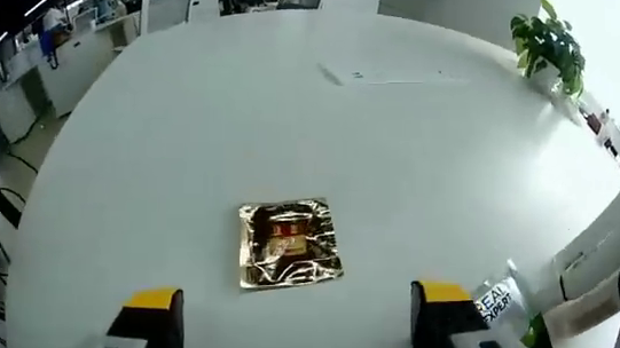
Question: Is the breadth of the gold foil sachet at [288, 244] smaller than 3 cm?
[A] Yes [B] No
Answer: B

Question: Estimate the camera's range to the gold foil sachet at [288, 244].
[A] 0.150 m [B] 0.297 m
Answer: A

